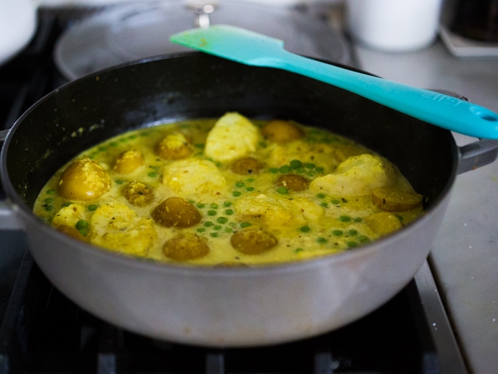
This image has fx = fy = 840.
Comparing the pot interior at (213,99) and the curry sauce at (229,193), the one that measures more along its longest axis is the pot interior.
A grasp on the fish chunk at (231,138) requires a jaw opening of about 4.2 cm.
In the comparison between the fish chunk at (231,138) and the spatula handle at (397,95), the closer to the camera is the spatula handle.
